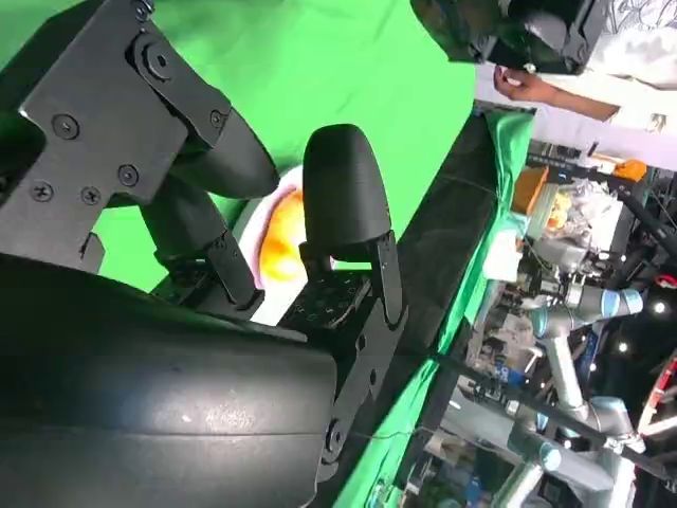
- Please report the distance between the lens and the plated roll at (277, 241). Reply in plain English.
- About 38.2 cm.
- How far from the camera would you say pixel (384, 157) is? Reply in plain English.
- The camera is 56.7 cm from pixel (384, 157).
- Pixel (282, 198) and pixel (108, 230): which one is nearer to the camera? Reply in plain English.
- Pixel (108, 230), it seems.
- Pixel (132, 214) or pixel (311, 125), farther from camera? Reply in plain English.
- Probably pixel (311, 125).
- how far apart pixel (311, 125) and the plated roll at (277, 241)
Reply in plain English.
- 12.0 cm
